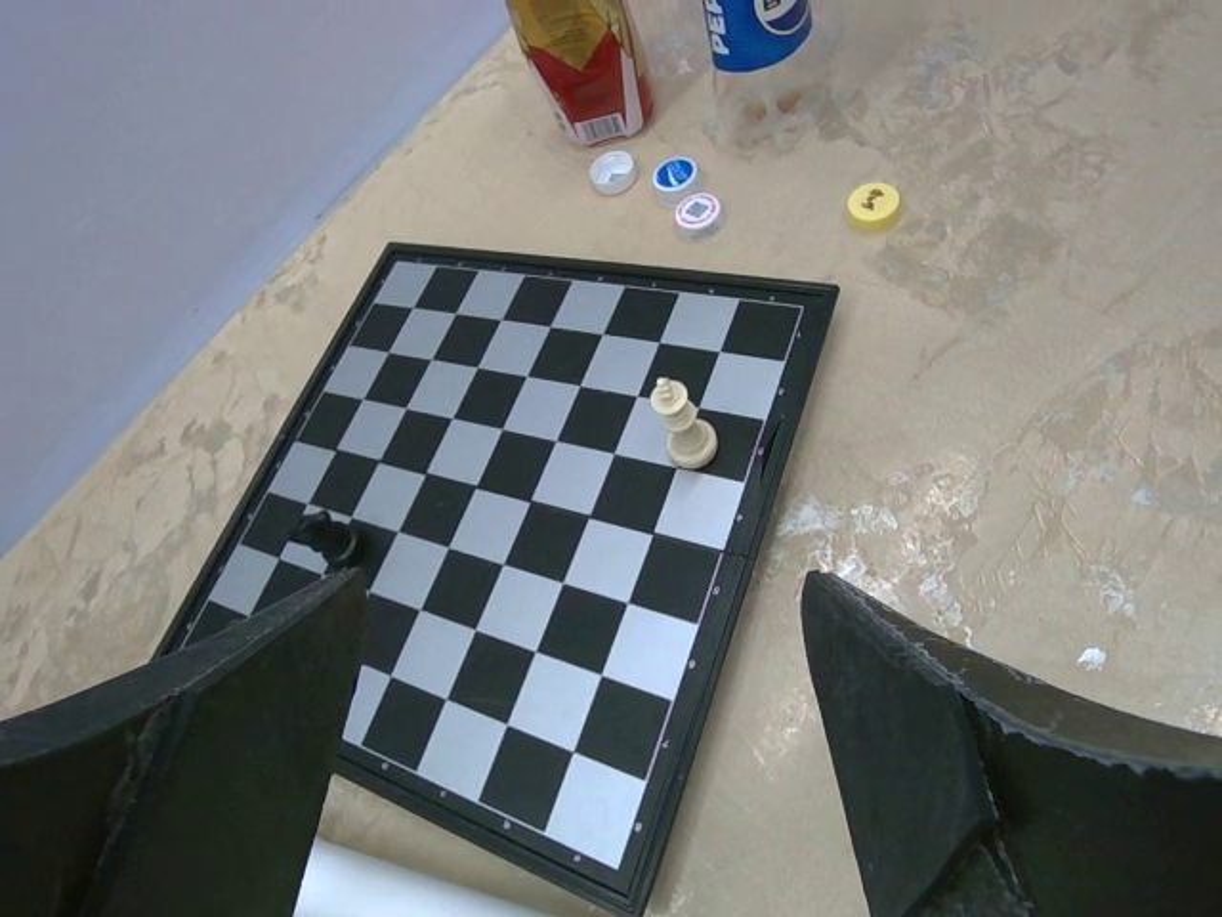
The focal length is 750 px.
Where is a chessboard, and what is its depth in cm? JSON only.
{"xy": [558, 574], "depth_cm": 37.0}
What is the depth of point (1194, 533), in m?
0.312
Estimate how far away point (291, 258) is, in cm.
58.8
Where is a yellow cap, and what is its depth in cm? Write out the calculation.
Position in the image: (875, 201)
Opposite edges: (848, 207), (900, 207)
Span in the image = 900 - 848 = 52 px
Actual span ≈ 2.8 cm
Distance from the camera = focal length × actual span / span in the image = 750 × 2.8 / 52 = 40.4 cm
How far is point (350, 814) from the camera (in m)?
0.363
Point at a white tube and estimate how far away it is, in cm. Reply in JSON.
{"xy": [346, 883], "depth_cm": 32.1}
